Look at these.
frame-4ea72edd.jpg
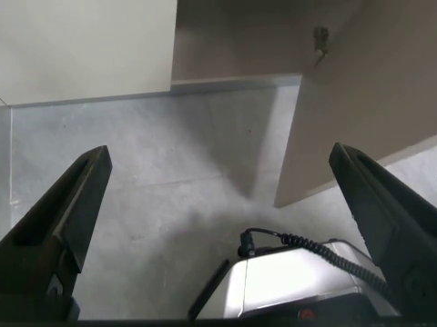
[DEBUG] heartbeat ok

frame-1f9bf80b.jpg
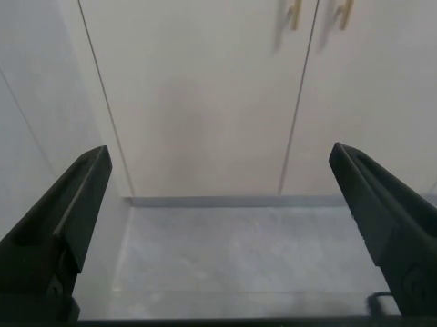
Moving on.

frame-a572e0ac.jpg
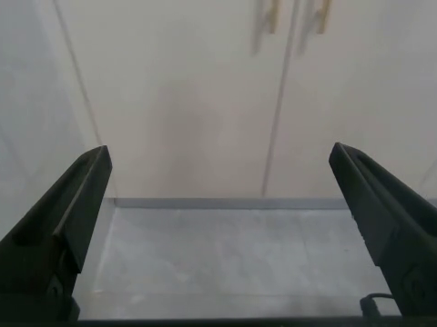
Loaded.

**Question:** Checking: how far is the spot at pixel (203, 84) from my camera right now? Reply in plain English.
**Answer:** The spot at pixel (203, 84) lies at roughly 57.3 centimeters from the camera.

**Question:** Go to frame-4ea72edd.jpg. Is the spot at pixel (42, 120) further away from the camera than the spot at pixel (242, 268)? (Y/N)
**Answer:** Y

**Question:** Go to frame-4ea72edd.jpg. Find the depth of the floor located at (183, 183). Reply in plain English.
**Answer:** The floor located at (183, 183) is at a depth of 80.1 centimeters.

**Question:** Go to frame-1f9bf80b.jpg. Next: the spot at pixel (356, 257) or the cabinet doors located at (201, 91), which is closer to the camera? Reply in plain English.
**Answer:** Of the spot at pixel (356, 257) and the cabinet doors located at (201, 91), the one in front from the camera's view is the cabinet doors located at (201, 91).

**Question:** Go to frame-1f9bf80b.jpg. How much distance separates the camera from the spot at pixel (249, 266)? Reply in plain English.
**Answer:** The spot at pixel (249, 266) lies at roughly 76.8 centimeters from the camera.

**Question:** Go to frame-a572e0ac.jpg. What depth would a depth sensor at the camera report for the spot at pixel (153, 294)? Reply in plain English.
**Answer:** The distance from the camera to the spot at pixel (153, 294) comes out to 70.4 centimeters.

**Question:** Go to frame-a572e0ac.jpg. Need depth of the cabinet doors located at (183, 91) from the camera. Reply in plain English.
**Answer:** The camera sees the cabinet doors located at (183, 91) at a depth of 57.9 centimeters.

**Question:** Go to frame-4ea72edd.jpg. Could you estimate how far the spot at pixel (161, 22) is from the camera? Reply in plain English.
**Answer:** The camera sees the spot at pixel (161, 22) at a depth of 53.1 centimeters.

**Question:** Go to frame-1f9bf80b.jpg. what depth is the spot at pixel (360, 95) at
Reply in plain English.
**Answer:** The spot at pixel (360, 95) appears at a camera distance of 61.7 centimeters.

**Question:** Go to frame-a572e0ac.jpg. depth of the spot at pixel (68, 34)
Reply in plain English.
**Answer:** The spot at pixel (68, 34) is at a depth of 49.4 centimeters.

